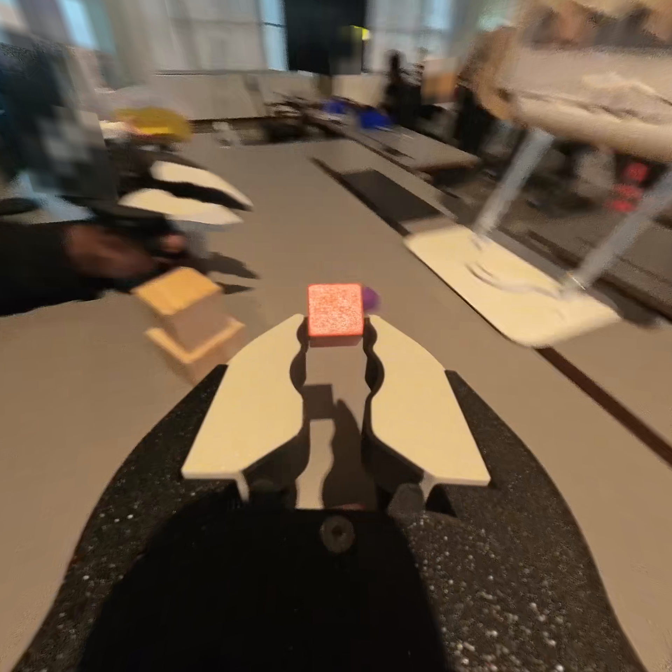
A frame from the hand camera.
The distance separating the red cube at pixel (335,310) and the point at (538,369) is roughly 23.9 cm.
Subtracting the depth of the red cube at pixel (335,310) from that of the point at (238,325) gives 9.4 cm.
Looking at the point at (245,363) and the point at (365,307), the one further back is the point at (365,307).
